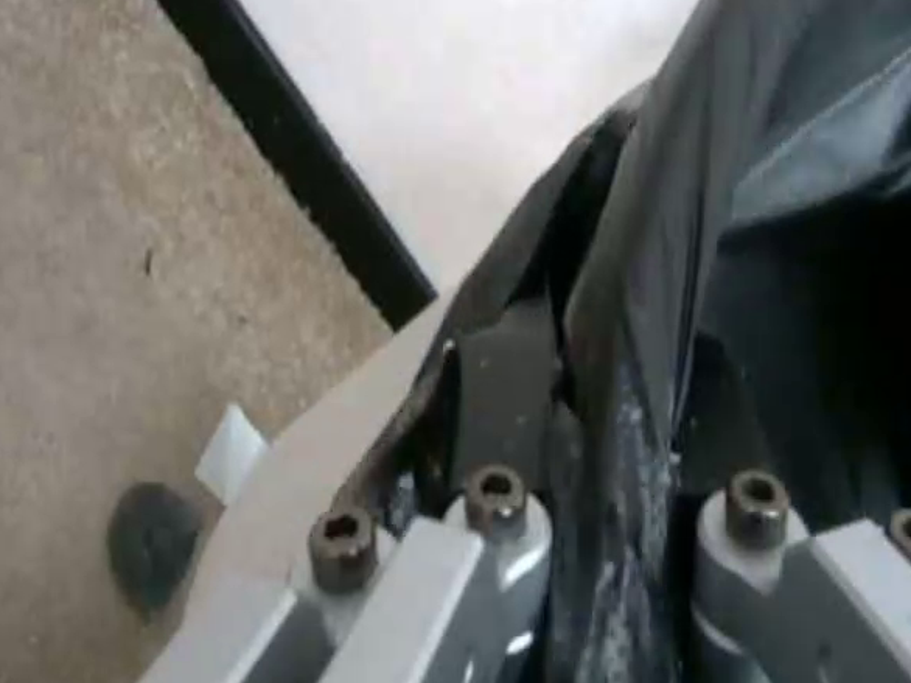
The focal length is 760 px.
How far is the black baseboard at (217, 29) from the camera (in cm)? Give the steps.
Actual span ≈ 4.6 cm
Opposite edges: (193, 47), (243, 11)
Apparent span = sqrt((243 - 193)^2 + (47 - 11)^2) = 62 px
Distance = focal length * actual span / apparent span = 760 * 4.6 / 62 = 56.4 cm
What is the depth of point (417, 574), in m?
0.082
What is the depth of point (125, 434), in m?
0.458
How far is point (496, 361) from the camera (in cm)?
12.1
